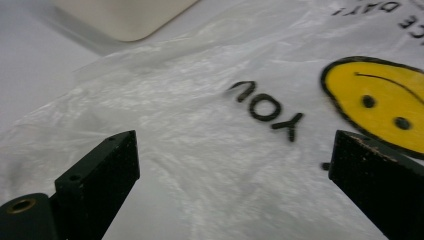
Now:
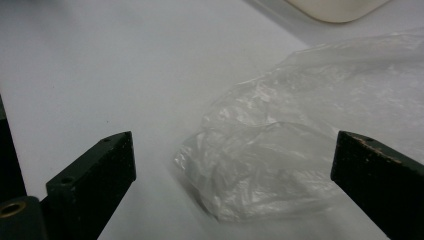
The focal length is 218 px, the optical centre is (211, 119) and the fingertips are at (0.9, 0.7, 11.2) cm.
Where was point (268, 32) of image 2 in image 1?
[83, 58]
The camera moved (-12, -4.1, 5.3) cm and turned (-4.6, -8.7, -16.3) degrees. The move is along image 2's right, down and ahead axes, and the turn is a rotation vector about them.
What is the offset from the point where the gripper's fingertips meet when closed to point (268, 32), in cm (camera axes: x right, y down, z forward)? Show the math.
Match in image 1: (83, 58)
Lens distortion: small
With the camera's turn undone = (83, 58) rotated by (4.6, 8.7, 16.3) degrees = (144, 16)
Disparity in x = 144 - 268 = -124 px
Pixels from centre = 144 - 211 = -67 px
Depth = (focal length * move right - pixels from centre * move ahead) / disparity = (218 * (-12) - (-67) * 5.3) / (-124) = (-2616 - (-355.1)) / (-124) = -2260.9 / (-124) = 18.2 cm
Right of the camera = (x - centre x) * depth / focal length = (268 - 211) * 18.2 / 218 = 4.8 cm
Down from the camera = (y - centre y) * depth / focal length = (32 - 119) * 18.2 / 218 = -7.3 cm
Offset = (right, down, depth) - fingertips = (4.8, -7.3, 18.2) - (0.9, 0.7, 11.2) = (3.9, -8.0, 7.0) cm
Would the fingertips close on that exact spot? no
